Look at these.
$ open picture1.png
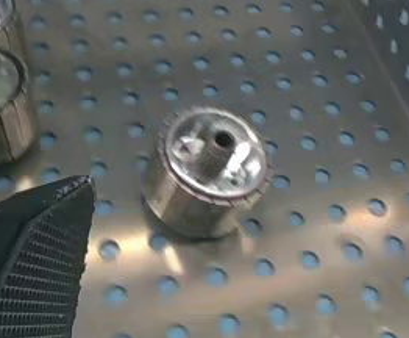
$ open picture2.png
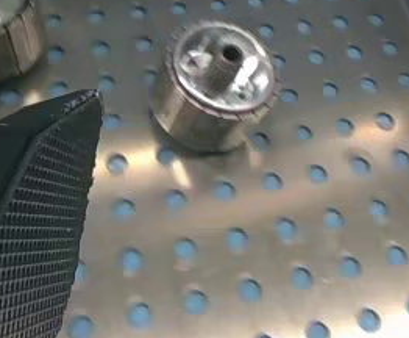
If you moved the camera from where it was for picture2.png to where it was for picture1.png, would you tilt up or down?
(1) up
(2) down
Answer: 1
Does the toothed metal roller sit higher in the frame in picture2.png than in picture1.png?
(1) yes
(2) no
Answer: 1
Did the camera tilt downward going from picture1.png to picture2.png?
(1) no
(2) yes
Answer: 2
